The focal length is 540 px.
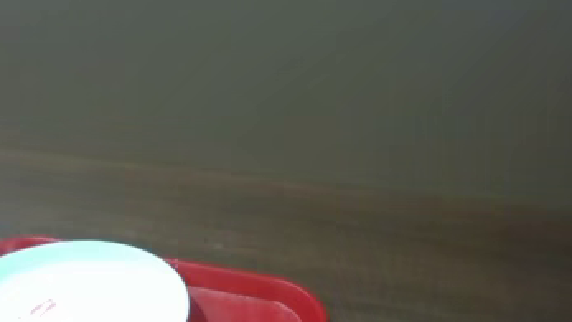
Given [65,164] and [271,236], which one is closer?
[271,236]

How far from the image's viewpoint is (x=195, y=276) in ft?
1.397

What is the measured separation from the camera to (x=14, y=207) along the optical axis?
0.525m

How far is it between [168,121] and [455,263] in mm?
347

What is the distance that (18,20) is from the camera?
60.2 cm

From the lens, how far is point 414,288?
0.446 m

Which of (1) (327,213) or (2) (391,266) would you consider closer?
(2) (391,266)

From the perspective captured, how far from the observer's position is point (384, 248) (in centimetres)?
50.3

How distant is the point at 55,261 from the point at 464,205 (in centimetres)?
42.0

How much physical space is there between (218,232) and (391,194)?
0.689 ft

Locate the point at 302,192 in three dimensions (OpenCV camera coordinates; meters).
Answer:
(0.017, 0.036, 0.603)

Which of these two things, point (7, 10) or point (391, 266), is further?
point (7, 10)

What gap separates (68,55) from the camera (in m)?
0.610

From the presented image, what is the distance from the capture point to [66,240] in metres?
0.474

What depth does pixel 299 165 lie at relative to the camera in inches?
24.57

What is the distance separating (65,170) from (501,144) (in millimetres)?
488

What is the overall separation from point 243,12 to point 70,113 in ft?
0.816

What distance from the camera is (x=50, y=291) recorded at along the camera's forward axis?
0.396m

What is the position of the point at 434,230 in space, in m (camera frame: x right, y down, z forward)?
(0.144, 0.069, 0.540)

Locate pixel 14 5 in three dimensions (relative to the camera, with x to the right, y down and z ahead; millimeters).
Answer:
(-313, -179, 596)

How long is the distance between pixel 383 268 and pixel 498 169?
204 mm
